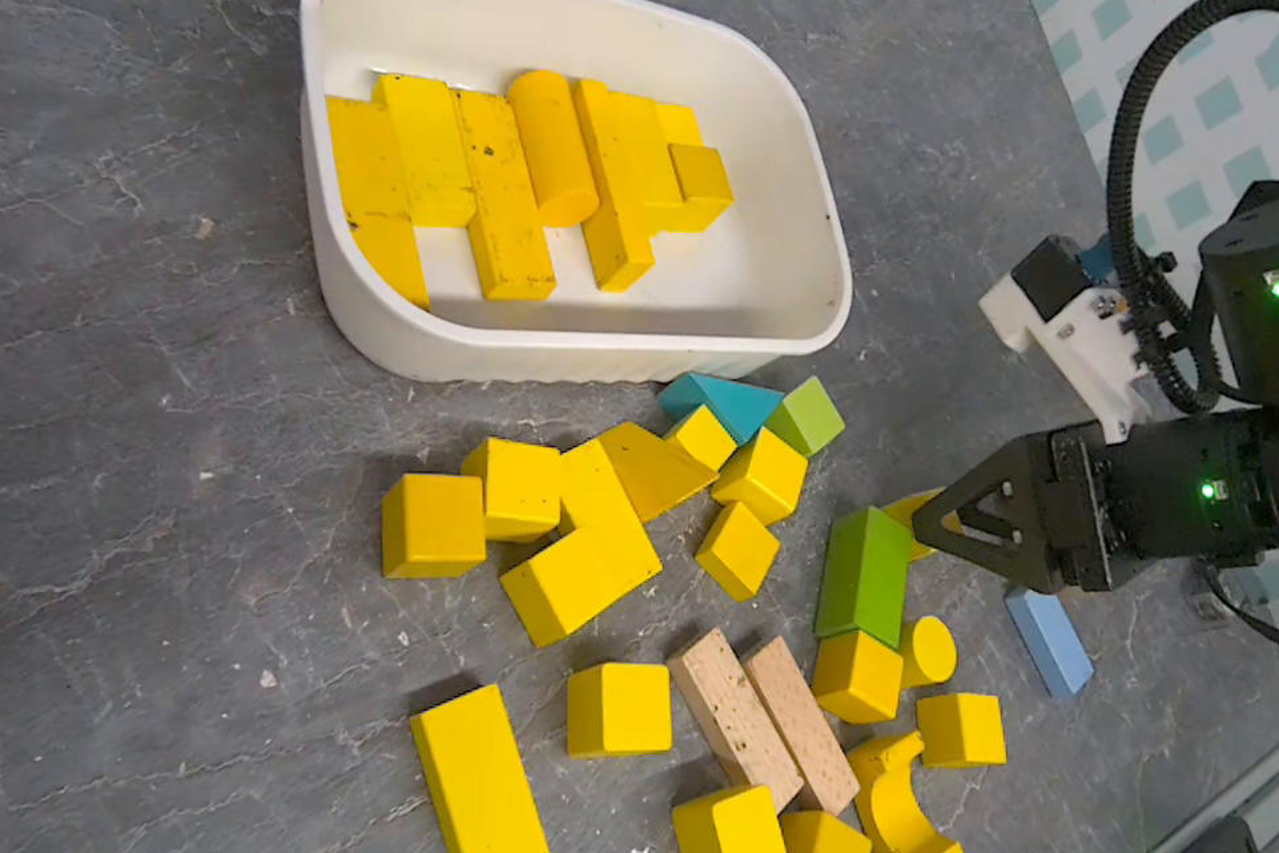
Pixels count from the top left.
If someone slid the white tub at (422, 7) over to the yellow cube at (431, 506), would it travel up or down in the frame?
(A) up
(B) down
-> (B) down
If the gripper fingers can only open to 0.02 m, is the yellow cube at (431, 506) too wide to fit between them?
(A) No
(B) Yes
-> (B) Yes
